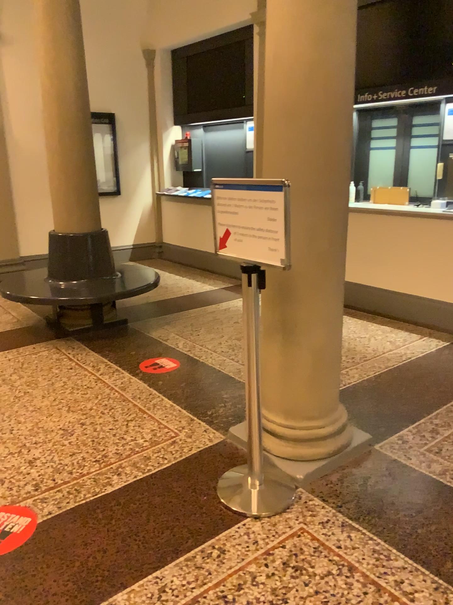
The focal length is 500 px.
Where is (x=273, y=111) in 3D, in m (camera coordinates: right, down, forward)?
(0.20, -0.77, 2.08)

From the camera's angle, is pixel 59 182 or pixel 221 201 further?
pixel 59 182

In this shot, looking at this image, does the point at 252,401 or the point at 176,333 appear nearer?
the point at 252,401

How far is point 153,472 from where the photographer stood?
2.38 metres

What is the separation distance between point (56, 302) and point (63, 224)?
0.73 m

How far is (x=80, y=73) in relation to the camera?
4.09 meters

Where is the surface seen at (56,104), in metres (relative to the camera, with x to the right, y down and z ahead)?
(-1.36, -1.54, 4.02)

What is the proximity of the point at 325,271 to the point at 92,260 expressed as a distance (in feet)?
8.65

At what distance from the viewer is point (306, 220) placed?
6.98ft

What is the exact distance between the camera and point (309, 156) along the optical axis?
2.06 meters

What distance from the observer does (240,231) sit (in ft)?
6.38

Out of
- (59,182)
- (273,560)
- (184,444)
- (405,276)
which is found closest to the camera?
(273,560)

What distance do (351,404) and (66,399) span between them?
5.79ft

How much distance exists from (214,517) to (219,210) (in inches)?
49.6

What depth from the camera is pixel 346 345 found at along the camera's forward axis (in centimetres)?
397

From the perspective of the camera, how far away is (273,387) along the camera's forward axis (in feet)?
7.88

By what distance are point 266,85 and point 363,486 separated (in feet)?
5.88

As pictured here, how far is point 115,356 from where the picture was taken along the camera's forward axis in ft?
12.5

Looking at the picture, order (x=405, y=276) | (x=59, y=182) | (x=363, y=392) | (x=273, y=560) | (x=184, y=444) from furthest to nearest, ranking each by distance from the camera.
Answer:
1. (x=405, y=276)
2. (x=59, y=182)
3. (x=363, y=392)
4. (x=184, y=444)
5. (x=273, y=560)

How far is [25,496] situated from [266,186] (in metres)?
1.69

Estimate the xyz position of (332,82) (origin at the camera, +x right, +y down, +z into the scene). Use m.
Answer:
(0.43, -0.86, 2.02)

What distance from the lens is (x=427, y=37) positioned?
4367 mm

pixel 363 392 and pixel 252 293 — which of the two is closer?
pixel 252 293
